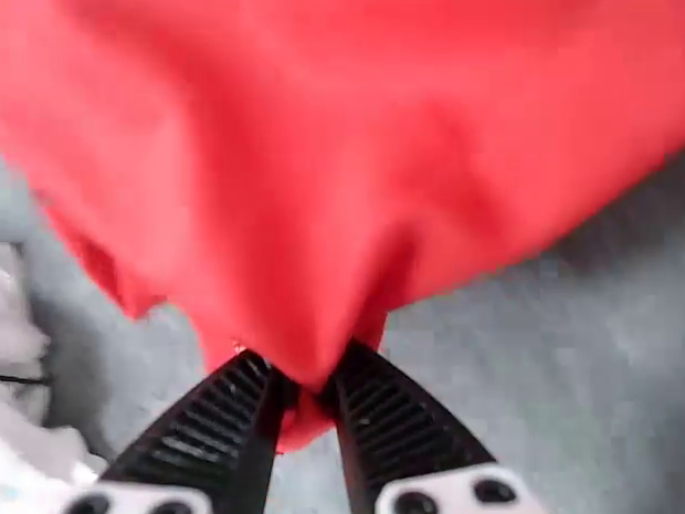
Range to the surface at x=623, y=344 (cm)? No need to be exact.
13 centimetres
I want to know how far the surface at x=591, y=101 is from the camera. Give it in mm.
111 millimetres
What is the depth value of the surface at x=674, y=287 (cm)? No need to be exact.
13 centimetres
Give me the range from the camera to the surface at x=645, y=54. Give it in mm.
109 millimetres
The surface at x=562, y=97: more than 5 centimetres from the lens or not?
yes
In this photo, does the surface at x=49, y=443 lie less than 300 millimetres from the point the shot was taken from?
yes
